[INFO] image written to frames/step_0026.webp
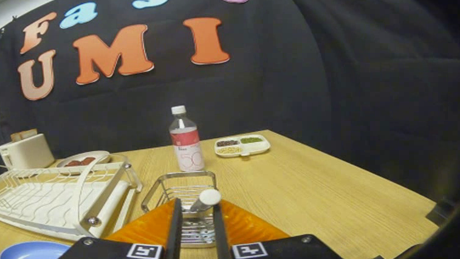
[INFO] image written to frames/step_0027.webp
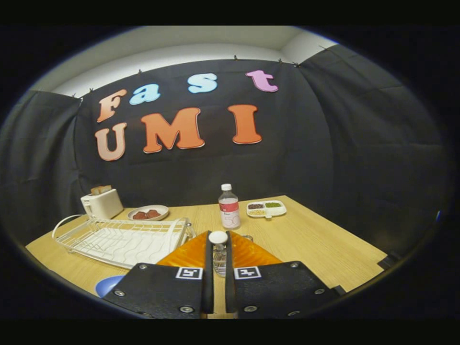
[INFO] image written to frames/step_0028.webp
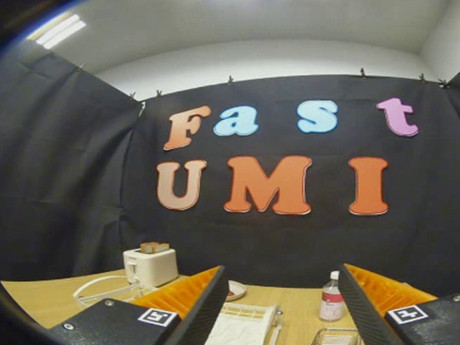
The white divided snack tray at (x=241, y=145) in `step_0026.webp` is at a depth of 0.581 metres.
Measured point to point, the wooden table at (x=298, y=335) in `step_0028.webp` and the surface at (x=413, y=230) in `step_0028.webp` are 0.607 metres apart.
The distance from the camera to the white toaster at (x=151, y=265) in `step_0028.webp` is 0.645 metres.
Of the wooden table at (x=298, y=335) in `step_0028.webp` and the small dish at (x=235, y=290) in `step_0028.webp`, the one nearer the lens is the wooden table.
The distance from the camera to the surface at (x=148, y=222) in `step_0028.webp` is 1.044 metres.
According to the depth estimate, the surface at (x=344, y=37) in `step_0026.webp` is 0.629 metres from the camera.
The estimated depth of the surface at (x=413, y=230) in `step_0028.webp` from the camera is 0.613 metres.
